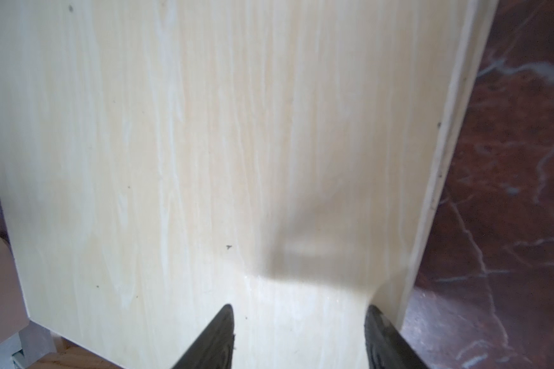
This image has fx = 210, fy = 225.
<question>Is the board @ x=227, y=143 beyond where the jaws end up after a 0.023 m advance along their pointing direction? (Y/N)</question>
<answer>Y</answer>
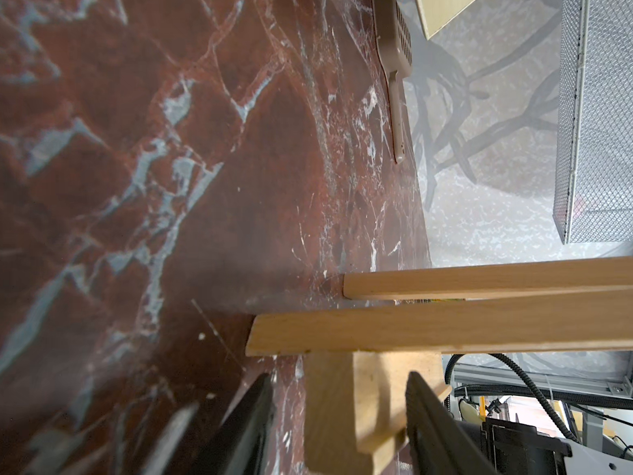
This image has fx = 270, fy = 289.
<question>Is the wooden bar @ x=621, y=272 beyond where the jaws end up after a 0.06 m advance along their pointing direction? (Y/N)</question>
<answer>N</answer>
